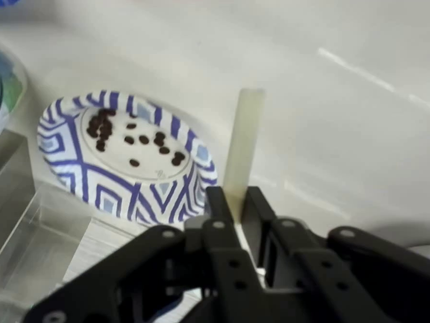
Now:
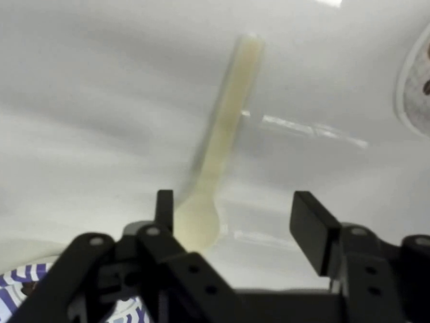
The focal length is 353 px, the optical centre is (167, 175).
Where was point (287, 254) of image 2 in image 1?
[349, 154]
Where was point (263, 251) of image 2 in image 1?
[325, 144]
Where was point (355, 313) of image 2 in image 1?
on the gripper
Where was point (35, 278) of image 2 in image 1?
[107, 106]
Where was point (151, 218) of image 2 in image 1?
[225, 77]
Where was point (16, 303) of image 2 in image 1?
[80, 140]
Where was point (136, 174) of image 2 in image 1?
[226, 20]
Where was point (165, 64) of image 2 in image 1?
out of view
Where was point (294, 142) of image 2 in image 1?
[407, 13]
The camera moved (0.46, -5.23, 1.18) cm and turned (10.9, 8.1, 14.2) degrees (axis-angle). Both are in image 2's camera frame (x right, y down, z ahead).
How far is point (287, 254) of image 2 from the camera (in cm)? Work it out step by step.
In image 1: (349, 154)
Lens distortion: small
Corrected for the turn = (349, 154) rotated by (-10.9, -8.1, -14.2) degrees = (288, 185)
Disparity in y = 185 - 254 = -69 px
Pixels from centre = 185 - 175 = 10 px
Depth = (focal length * move down - pixels from centre * move ahead) / disparity = (353 * (-5.23) - 10 * 1.18) / (-69) = (-1846.19 - 11.8) / (-69) = -1857.99 / (-69) = 26.9 cm
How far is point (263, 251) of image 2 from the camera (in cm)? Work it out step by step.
In image 1: (325, 144)
Lens distortion: small
Corrected for the turn = (325, 144) rotated by (-10.9, -8.1, -14.2) degrees = (264, 181)
Disparity in y = 181 - 251 = -70 px
Pixels from centre = 181 - 175 = 6 px
Depth = (focal length * move down - pixels from centre * move ahead) / disparity = (353 * (-5.23) - 6 * 1.18) / (-70) = (-1846.19 - 7.08) / (-70) = -1853.27 / (-70) = 26.5 cm
